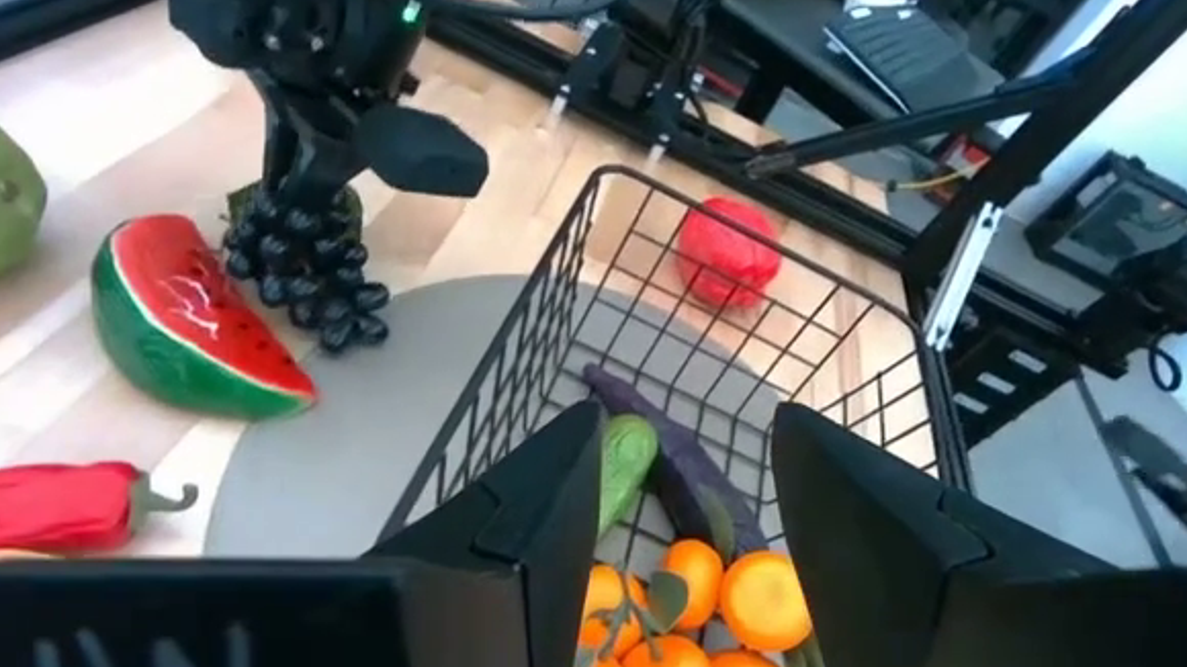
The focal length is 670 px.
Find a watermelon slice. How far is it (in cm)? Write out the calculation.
Position in the image: (193, 346)
Endpoints: (110, 235), (247, 419)
Size in the image = √((247 − 110)² + (419 − 235)²) = 229 px
True size ≈ 11.6 cm
Depth = focal length × true size / size in the image = 670 × 11.6 / 229 = 33.9 cm
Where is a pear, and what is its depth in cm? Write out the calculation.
Position in the image: (5, 183)
Endpoints: (7, 134), (7, 271)
Size in the image = 271 − 134 = 137 px
True size ≈ 6.6 cm
Depth = focal length × true size / size in the image = 670 × 6.6 / 137 = 32.3 cm
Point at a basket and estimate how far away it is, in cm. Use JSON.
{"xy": [715, 361], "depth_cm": 50.8}
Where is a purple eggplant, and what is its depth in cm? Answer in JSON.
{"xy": [700, 500], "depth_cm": 36.9}
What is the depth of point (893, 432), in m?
0.545
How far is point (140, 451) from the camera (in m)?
0.307
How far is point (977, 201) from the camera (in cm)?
67.9
